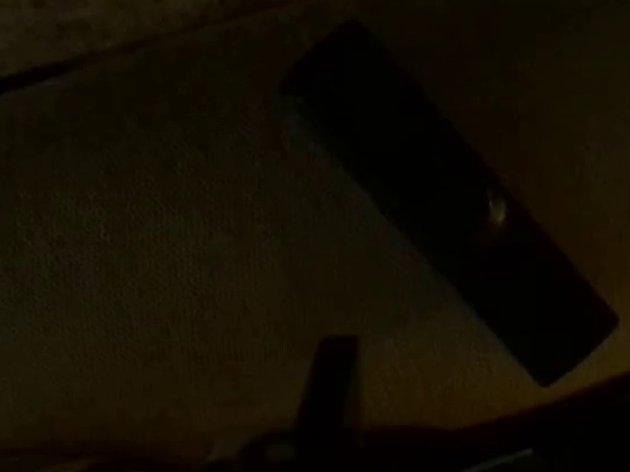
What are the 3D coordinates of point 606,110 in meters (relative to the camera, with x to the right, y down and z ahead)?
(0.142, -0.061, 0.395)

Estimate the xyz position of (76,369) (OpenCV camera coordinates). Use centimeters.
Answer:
(-11.6, 6.7, 43.5)

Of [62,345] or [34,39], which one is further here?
[34,39]

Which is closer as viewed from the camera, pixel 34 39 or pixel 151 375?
pixel 151 375

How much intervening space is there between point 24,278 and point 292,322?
0.422 feet

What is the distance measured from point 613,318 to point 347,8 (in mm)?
201

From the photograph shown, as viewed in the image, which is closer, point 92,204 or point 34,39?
point 92,204

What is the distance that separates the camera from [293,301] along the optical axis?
1.391 feet

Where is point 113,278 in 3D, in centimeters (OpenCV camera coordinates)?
(-9.5, 2.1, 42.2)

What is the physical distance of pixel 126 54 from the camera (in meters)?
0.457

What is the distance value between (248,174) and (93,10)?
0.622 ft

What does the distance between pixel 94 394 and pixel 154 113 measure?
0.144 meters

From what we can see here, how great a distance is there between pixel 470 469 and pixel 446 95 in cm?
21.3

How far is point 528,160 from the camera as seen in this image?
40.0 centimetres

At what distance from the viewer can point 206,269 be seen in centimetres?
41.9

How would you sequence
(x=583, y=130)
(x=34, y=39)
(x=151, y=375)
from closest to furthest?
(x=583, y=130), (x=151, y=375), (x=34, y=39)

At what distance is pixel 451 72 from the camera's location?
398 mm

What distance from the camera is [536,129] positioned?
398mm

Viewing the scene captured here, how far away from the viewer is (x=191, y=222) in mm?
414

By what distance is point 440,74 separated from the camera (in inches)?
15.67

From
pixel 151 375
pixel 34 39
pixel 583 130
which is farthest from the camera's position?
pixel 34 39

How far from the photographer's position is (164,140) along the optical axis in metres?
0.415

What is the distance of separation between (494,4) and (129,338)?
24.5 centimetres
